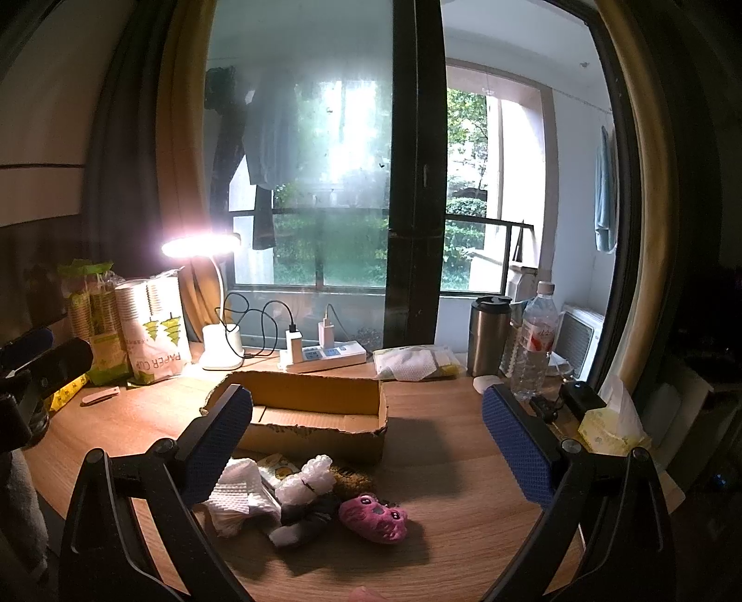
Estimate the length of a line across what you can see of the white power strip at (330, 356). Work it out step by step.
Actual size: about 19.7 cm
Edges: (278, 363), (365, 352)
Apparent size = sqrt((365 - 278)^2 + (363 - 352)^2) = 88 px
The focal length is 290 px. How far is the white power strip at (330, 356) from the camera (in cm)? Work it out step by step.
Depth = focal length * actual size / apparent size = 290 * 19.7 / 88 = 64.9 cm
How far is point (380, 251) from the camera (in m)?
0.742
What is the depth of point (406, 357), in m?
0.592
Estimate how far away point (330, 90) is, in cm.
60.5
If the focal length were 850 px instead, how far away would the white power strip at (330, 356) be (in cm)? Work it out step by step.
Depth = focal length * actual size / apparent size = 850 * 19.7 / 88 = 190.3 cm
